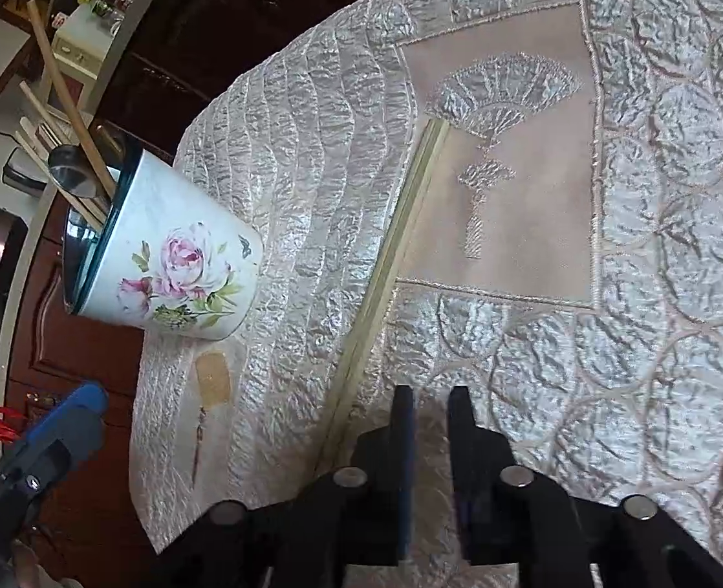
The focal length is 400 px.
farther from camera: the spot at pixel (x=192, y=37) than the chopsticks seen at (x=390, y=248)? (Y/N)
Y

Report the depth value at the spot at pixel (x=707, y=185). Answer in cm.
10.2 cm

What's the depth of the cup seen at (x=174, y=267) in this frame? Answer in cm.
25.1 cm

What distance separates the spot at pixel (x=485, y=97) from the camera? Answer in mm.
175 mm

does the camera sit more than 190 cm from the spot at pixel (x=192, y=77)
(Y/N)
N

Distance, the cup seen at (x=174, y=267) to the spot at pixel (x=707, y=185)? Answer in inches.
11.6 in

